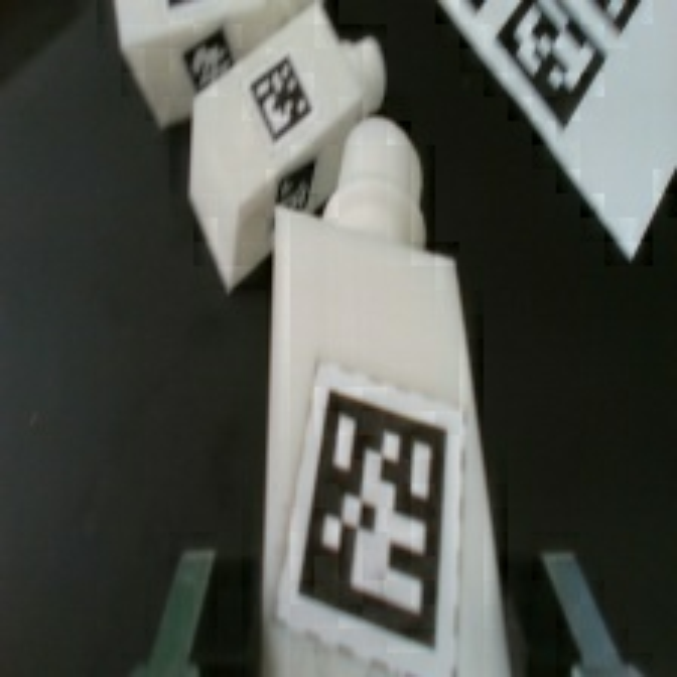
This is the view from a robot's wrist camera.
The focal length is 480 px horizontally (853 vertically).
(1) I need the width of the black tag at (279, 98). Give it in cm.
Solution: The black tag at (279, 98): about 1.8cm.
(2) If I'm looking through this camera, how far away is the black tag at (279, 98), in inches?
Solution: The black tag at (279, 98) sits about 7.9in away.
